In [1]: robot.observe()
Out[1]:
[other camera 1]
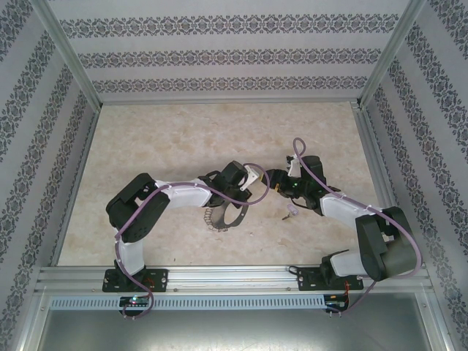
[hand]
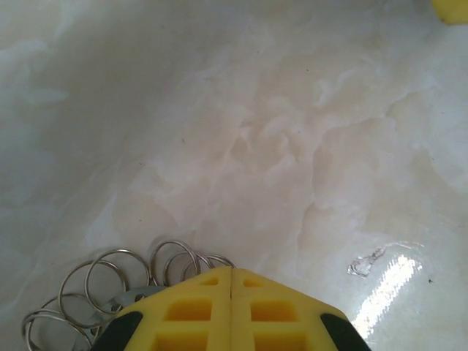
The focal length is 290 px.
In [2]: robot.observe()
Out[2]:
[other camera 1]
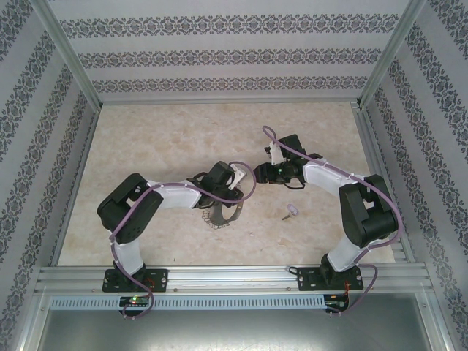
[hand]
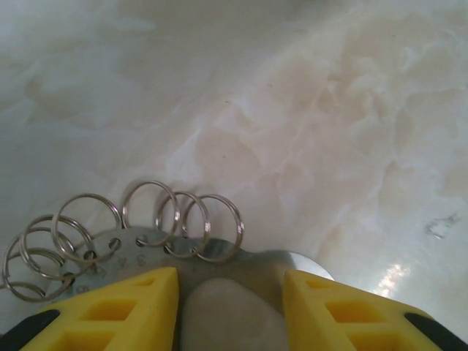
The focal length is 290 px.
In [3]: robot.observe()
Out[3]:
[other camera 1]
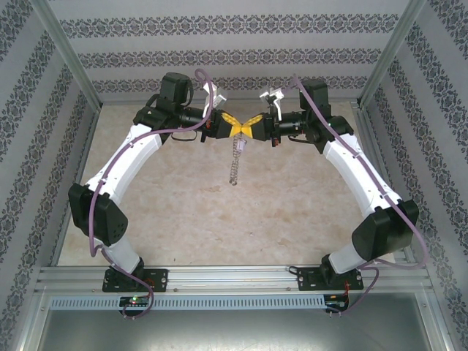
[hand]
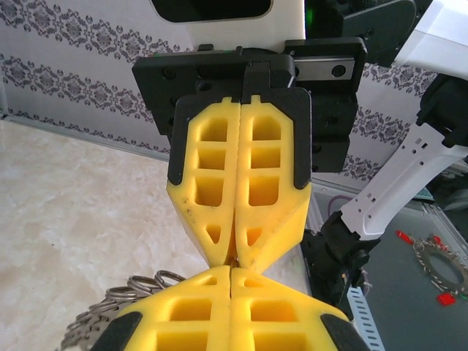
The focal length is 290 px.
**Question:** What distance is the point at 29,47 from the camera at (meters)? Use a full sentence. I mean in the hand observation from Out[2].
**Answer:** The distance between the camera and the point at 29,47 comes out to 0.115 meters.

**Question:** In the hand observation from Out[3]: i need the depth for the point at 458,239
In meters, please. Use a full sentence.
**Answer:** Relative to the camera, the point at 458,239 sits at a depth of 0.831 meters.

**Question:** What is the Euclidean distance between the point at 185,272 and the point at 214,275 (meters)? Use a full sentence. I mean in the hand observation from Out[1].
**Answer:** The 3D distance between the point at 185,272 and the point at 214,275 comes to 0.030 meters.

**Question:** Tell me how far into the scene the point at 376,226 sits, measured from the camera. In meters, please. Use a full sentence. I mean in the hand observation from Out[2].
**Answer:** The point at 376,226 appears at a camera distance of 0.110 meters.

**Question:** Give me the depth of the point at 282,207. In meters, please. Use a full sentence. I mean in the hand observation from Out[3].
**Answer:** The point at 282,207 lies at roughly 0.095 meters from the camera.

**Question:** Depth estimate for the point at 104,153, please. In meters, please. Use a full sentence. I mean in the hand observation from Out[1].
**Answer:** The point at 104,153 has a depth from the camera of 0.119 meters.

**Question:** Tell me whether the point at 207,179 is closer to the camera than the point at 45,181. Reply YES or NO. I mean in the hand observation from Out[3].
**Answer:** YES

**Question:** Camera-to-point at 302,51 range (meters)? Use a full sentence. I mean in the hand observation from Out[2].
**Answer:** The camera depth at the point at 302,51 is 0.124 meters.

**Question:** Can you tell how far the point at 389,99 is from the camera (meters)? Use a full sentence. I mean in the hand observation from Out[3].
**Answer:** The point at 389,99 sits 0.689 meters from the camera.

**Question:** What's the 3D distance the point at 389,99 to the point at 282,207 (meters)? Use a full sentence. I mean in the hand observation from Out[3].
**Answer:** The Euclidean distance from the point at 389,99 to the point at 282,207 measures 0.727 meters.

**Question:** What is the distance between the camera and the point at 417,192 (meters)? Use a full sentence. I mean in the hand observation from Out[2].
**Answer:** Seen from the camera, the point at 417,192 lies at a depth of 0.114 meters.

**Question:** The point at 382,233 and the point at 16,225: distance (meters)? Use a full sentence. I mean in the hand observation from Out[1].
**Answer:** The actual distance between the point at 382,233 and the point at 16,225 is close to 0.146 meters.

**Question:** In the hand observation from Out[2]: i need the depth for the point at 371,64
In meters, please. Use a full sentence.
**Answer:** The estimated depth of the point at 371,64 from the camera is 0.125 meters.

